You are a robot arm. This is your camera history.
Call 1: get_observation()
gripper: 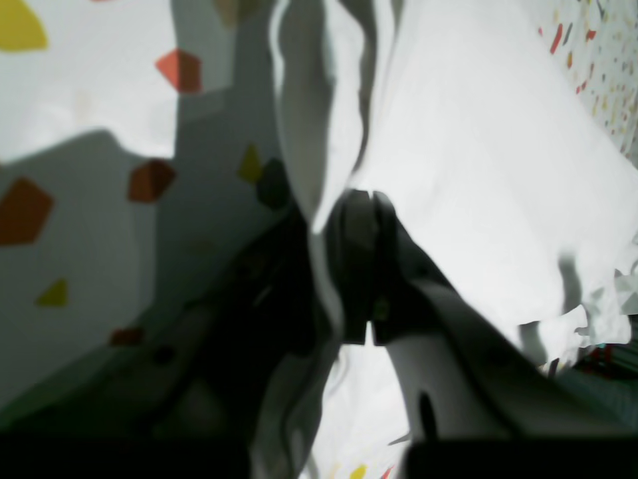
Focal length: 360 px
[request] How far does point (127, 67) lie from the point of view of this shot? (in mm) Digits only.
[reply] 75
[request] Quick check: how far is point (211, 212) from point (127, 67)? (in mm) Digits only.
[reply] 35
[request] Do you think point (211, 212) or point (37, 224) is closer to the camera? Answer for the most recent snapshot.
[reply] point (37, 224)
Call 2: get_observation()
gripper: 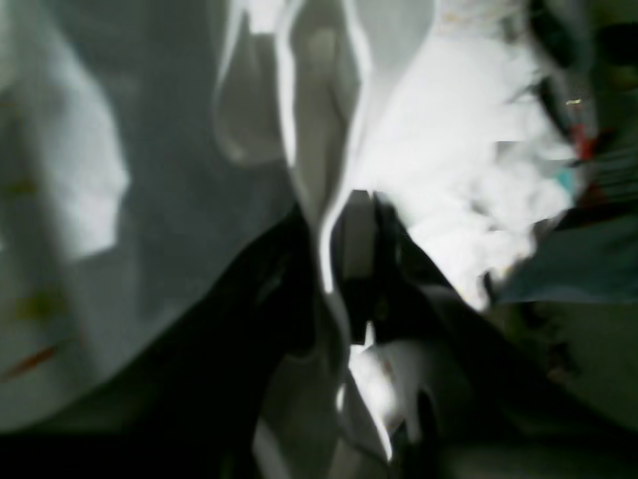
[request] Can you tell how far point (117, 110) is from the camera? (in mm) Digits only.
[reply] 162
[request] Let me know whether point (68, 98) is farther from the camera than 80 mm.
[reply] Yes.
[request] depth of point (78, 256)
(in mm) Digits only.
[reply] 146
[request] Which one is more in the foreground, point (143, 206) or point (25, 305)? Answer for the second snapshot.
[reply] point (25, 305)
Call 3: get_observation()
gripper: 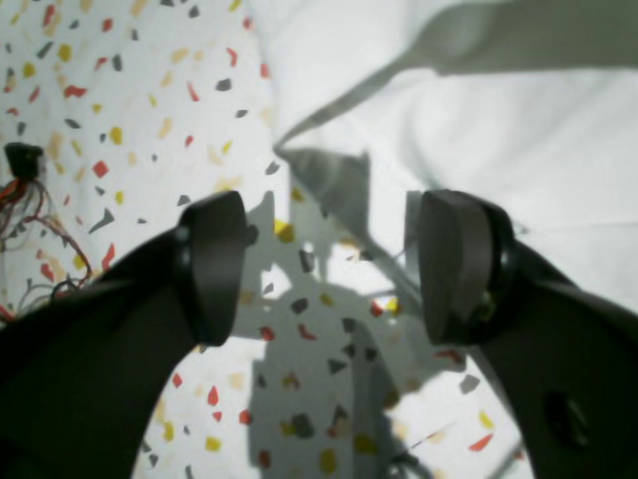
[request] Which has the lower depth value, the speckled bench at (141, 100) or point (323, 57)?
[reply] point (323, 57)
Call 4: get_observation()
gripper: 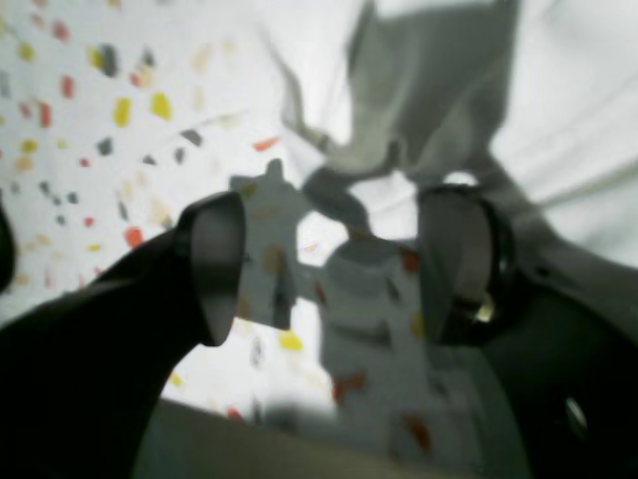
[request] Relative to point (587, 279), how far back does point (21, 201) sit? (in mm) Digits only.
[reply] 145
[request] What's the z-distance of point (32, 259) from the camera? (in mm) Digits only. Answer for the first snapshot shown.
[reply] 72
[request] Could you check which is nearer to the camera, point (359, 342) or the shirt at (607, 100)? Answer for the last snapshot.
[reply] shirt at (607, 100)
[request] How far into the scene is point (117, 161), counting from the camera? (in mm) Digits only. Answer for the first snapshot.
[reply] 77
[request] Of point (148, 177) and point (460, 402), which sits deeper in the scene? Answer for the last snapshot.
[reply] point (148, 177)
